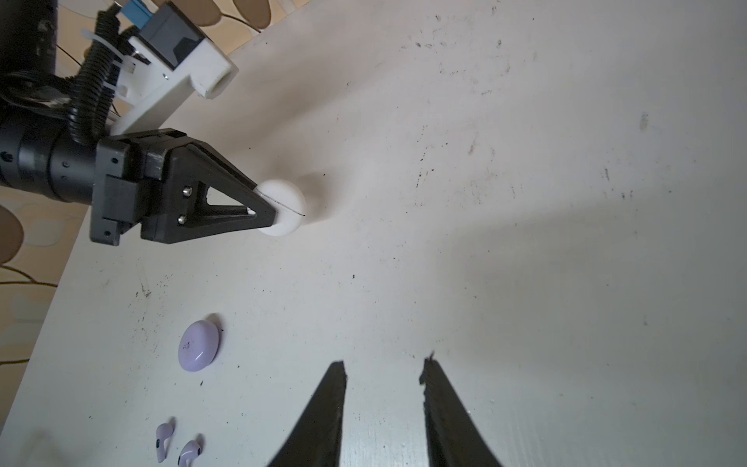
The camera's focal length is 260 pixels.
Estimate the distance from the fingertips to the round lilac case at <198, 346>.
About 274mm.
